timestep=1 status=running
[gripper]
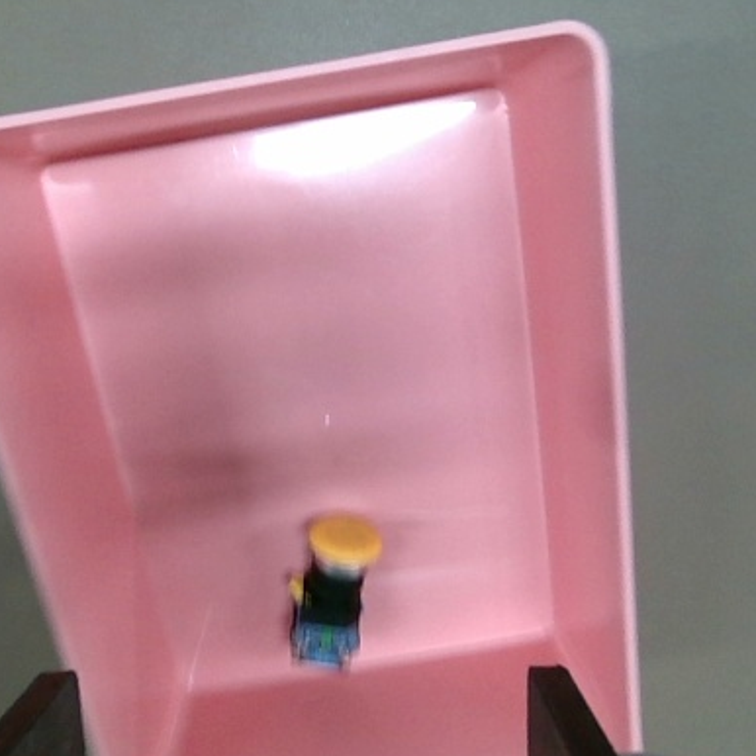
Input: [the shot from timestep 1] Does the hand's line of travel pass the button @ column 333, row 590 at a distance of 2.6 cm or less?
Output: No
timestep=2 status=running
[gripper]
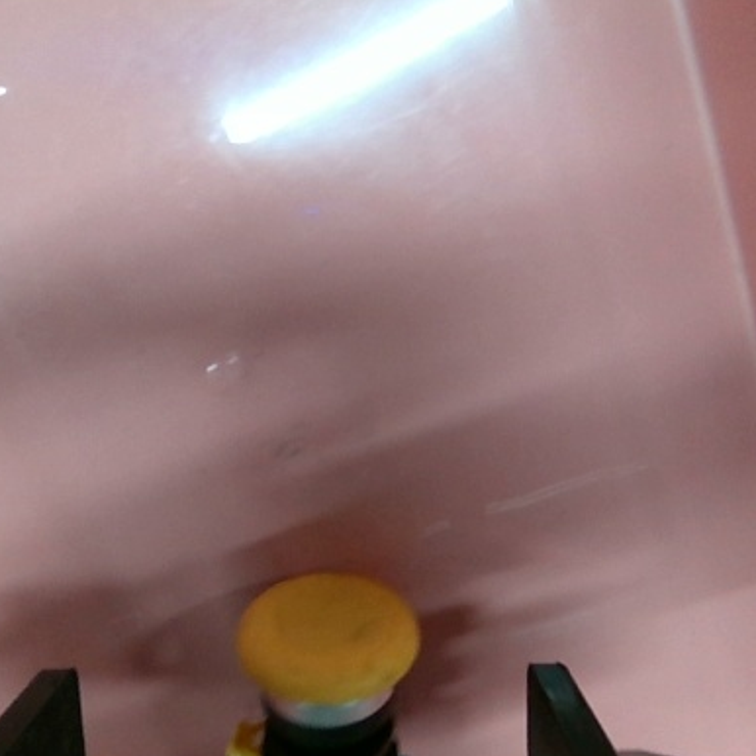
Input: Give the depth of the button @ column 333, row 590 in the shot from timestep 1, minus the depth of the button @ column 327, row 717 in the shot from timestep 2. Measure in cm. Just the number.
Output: 23.6
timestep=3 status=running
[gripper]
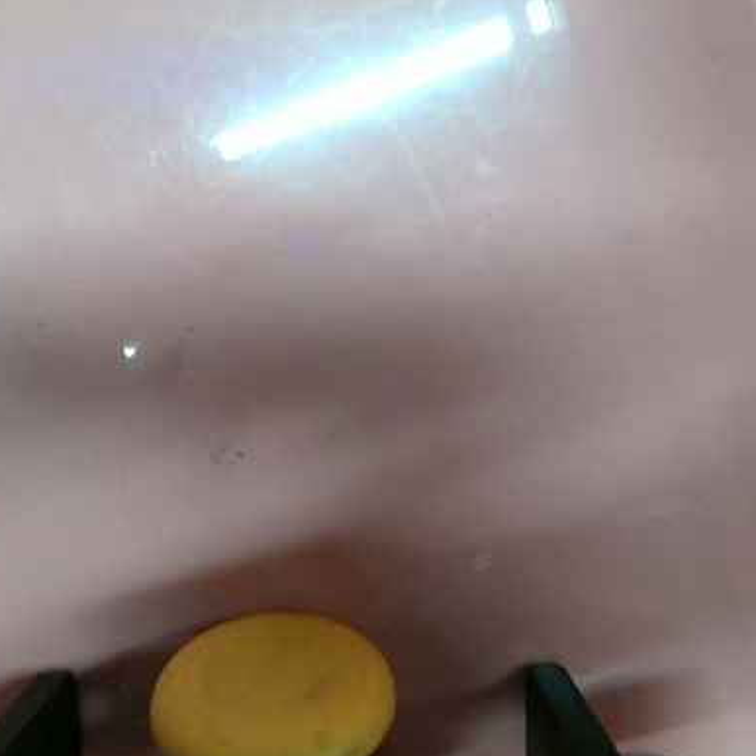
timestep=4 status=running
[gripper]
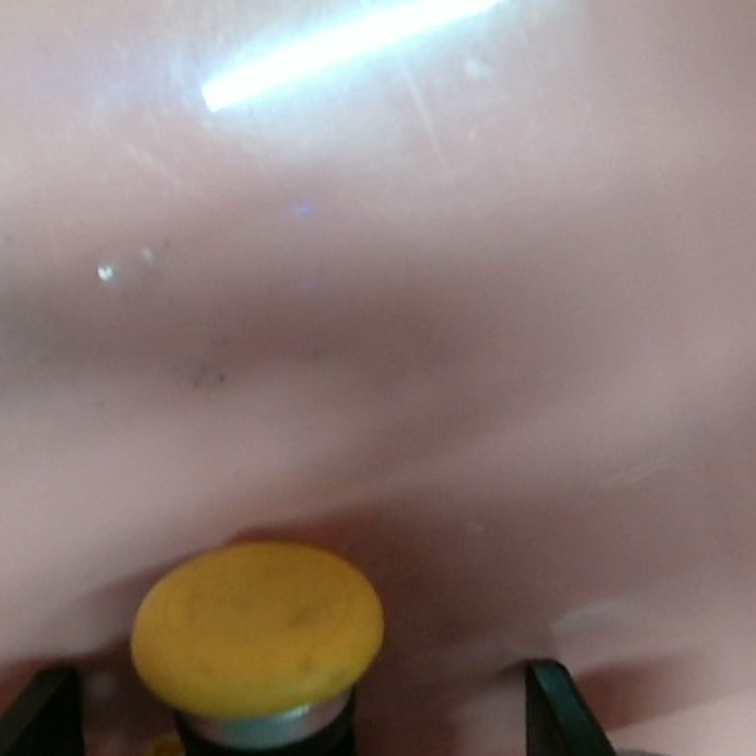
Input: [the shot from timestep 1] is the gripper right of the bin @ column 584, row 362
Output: No
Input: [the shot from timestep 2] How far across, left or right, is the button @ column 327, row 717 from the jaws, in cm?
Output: right by 0.5
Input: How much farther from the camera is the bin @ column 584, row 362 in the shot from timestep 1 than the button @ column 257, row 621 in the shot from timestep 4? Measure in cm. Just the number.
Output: 19.7
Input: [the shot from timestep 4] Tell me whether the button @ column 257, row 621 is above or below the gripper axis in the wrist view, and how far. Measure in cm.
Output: up by 2.8
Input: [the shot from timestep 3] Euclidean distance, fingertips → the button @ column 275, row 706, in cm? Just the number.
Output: 4.0
